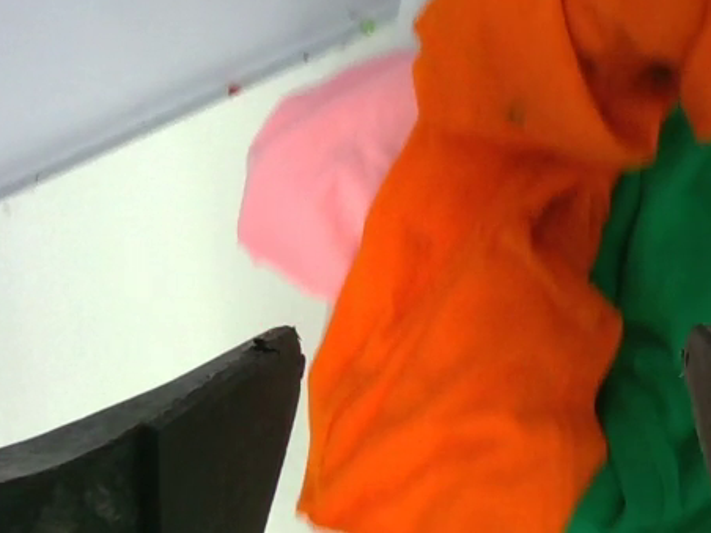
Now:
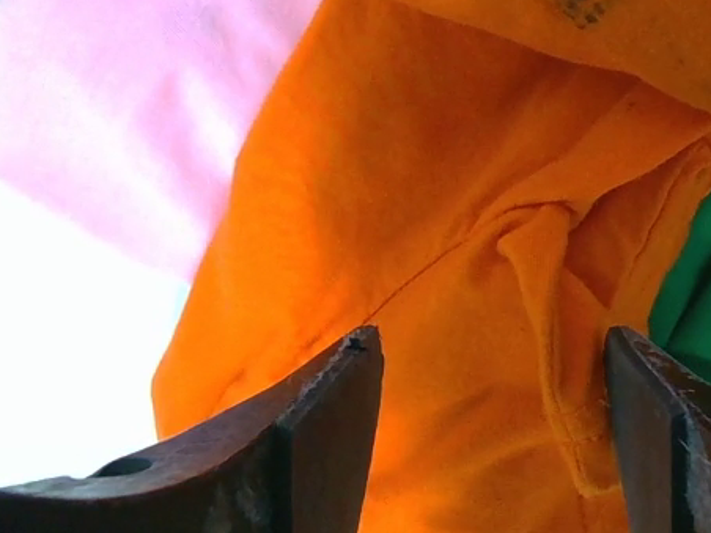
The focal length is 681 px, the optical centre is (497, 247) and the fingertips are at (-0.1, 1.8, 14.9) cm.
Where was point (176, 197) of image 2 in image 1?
[332, 245]
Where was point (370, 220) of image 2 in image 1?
[432, 242]
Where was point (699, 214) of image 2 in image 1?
[605, 224]
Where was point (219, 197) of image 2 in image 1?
[355, 244]
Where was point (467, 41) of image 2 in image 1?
[478, 144]
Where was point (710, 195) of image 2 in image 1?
[609, 213]
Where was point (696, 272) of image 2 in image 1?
[615, 260]
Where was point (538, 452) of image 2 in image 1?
[528, 353]
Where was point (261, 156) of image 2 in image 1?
[380, 207]
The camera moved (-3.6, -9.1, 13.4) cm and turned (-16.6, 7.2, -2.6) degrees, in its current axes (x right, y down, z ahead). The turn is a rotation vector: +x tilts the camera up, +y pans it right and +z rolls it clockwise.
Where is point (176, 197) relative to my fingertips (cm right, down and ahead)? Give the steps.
Same point in image 1: (332, 245)
Lens distortion: small
With the camera's turn undone = (332, 245) rotated by (16.6, -7.2, 2.6) degrees = (232, 27)
Disparity in y = 27 − 197 = -170 px
Pixels from centre = 27 − 247 = -220 px
Depth = (focal length × move down − pixels from centre × move ahead) ÷ disparity = (681 × (-9.1) − (-220) × 13.4) ÷ (-170) = (-6197.1 − (-2948)) ÷ (-170) = -3249.1 ÷ (-170) = 19.1 cm
Right of the camera = (x − centre x) × depth ÷ focal length = (176 − 497) × 19.1 ÷ 681 = -9.0 cm
Down from the camera = (y − centre y) × depth ÷ focal length = (197 − 247) × 19.1 ÷ 681 = -1.4 cm
From the fingertips = (right, down, depth) − fingertips = (-9.0, -1.4, 19.1) − (-0.1, 1.8, 14.9) = (-8.9, -3.2, 4.2) cm
Between the fingers? no
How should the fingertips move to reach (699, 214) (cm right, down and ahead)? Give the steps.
Same point in image 1: (605, 224)
Lens distortion: small
With the camera's turn undone = (605, 224) rotated by (16.6, -7.2, 2.6) degrees = (527, 23)
Disparity in y = 23 − 214 = -191 px
Pixels from centre = 23 − 247 = -224 px
Depth = (focal length × move down − pixels from centre × move ahead) ÷ disparity = (681 × (-9.1) − (-224) × 13.4) ÷ (-191) = (-6197.1 − (-3001.6)) ÷ (-191) = -3195.5 ÷ (-191) = 16.7 cm
Right of the camera = (x − centre x) × depth ÷ focal length = (699 − 497) × 16.7 ÷ 681 = 5.0 cm
Down from the camera = (y − centre y) × depth ÷ focal length = (214 − 247) × 16.7 ÷ 681 = -0.8 cm
From the fingertips = (right, down, depth) − fingertips = (5.0, -0.8, 16.7) − (-0.1, 1.8, 14.9) = (5.1, -2.6, 1.8) cm
Between the fingers? no
